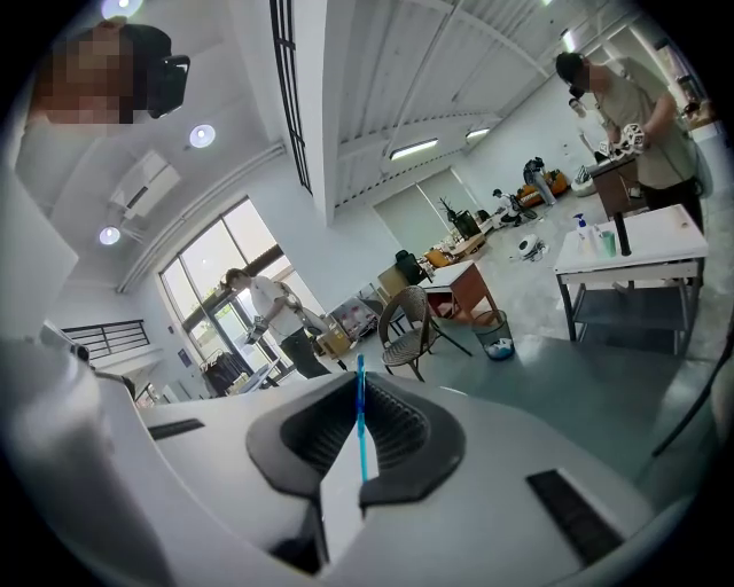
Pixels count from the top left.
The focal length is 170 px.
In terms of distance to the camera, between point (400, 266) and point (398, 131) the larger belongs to point (400, 266).
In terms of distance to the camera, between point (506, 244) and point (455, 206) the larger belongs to point (455, 206).
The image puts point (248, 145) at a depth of 2.8 m.
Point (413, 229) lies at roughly 4.5 m from the camera.
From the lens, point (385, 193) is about 4.3 m away.
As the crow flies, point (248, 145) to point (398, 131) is 3.3 m.
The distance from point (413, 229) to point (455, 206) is 1.6 m.
